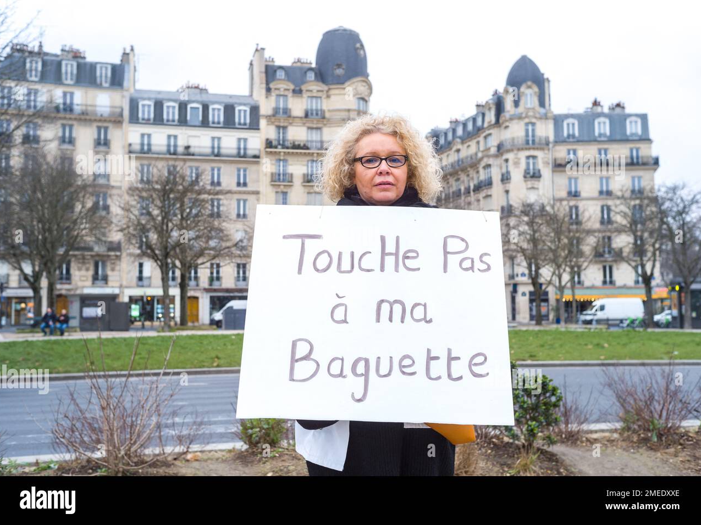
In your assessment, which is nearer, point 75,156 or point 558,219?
point 558,219

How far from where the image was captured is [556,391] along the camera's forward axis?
548 centimetres

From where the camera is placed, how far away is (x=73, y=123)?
5253 cm

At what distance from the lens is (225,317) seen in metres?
35.1

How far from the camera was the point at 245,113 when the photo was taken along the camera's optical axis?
55.5 metres

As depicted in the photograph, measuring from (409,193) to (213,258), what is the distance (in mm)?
34313

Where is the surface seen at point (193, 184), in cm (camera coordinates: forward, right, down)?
(3486, -936, -463)

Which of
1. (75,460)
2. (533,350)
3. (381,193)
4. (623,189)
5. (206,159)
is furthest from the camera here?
(206,159)

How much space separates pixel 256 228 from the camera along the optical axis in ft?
8.05

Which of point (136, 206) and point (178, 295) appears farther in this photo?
point (178, 295)

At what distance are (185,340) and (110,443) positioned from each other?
51.0 ft

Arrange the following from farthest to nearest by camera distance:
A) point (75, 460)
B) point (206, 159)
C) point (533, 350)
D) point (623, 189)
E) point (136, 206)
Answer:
point (206, 159), point (623, 189), point (136, 206), point (533, 350), point (75, 460)

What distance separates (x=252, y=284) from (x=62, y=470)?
3.67 metres

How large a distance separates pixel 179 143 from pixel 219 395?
47.2m

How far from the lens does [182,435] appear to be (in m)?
5.54

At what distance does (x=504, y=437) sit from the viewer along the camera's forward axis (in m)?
5.77

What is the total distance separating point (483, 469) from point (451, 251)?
3.27 m

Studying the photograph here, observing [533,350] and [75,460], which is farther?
[533,350]

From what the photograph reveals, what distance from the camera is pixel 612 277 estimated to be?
2284 inches

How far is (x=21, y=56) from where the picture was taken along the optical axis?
634 inches

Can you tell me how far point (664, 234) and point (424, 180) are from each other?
4076cm

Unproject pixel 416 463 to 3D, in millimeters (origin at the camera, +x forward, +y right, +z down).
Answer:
(2168, 244, 746)
